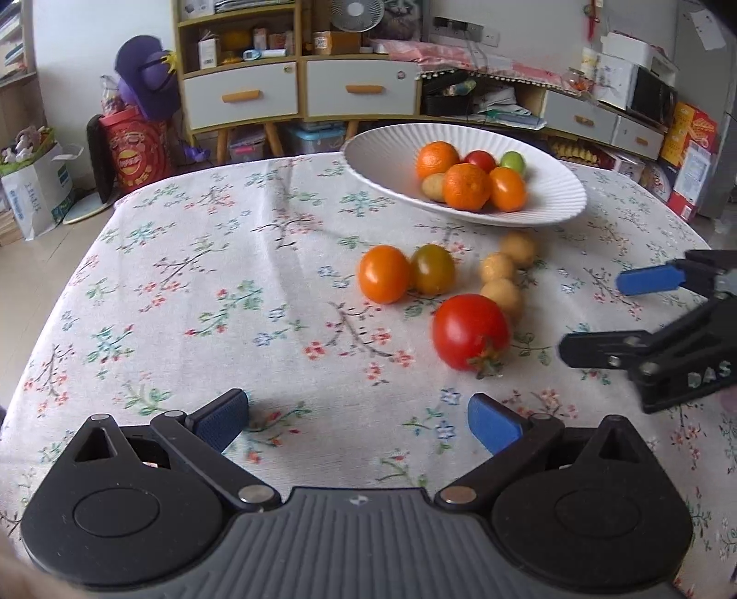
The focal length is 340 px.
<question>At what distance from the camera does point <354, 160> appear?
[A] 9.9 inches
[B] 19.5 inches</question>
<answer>A</answer>
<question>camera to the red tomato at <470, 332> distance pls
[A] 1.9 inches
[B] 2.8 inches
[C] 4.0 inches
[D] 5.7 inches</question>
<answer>D</answer>
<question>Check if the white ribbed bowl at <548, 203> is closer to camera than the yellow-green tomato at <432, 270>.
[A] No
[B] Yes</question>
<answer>A</answer>
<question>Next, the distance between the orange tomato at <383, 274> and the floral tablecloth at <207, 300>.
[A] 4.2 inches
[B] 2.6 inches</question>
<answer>A</answer>
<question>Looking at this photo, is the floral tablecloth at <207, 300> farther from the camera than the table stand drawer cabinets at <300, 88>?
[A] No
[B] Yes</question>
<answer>A</answer>
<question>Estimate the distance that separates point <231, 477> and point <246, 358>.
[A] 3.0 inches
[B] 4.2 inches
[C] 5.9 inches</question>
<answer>B</answer>
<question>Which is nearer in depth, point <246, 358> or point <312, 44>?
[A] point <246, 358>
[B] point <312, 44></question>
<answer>A</answer>
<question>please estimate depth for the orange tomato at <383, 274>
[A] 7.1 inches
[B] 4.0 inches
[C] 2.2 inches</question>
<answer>A</answer>
